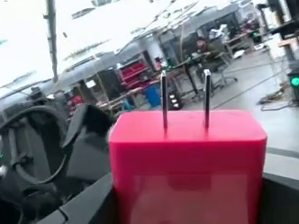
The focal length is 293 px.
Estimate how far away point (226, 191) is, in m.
0.088
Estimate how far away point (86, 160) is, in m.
0.165
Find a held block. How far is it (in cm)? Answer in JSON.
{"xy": [186, 183], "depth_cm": 8.8}
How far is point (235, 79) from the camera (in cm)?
601.0
